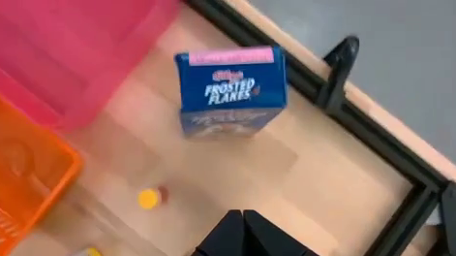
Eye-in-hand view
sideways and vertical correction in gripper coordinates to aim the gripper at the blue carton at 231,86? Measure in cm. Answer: left by 0.3 cm, up by 3.7 cm
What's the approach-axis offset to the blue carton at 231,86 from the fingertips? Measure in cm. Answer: 10.8 cm
